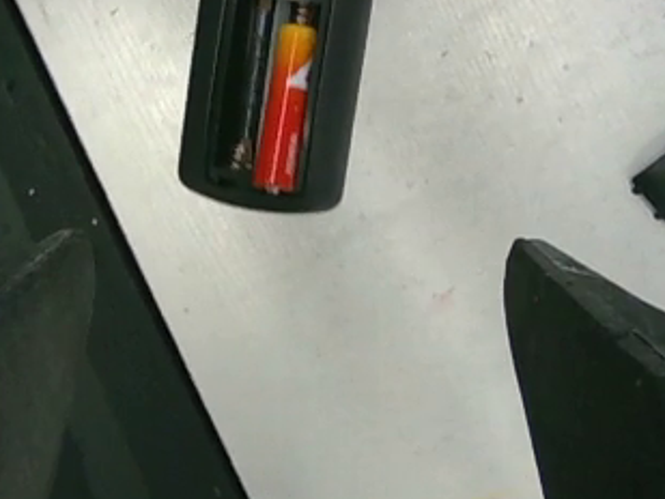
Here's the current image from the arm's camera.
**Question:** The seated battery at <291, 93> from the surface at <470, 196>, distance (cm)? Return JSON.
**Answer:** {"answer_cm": 19.1}

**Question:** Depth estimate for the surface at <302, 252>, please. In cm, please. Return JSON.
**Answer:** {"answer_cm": 39.9}

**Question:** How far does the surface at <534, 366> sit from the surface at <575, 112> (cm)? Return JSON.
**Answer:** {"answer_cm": 27.0}

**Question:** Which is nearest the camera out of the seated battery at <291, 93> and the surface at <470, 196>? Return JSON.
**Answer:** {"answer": "seated battery at <291, 93>"}

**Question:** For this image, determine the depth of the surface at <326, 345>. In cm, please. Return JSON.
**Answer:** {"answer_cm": 40.5}

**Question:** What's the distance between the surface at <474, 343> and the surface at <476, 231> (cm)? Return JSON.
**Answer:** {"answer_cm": 5.2}

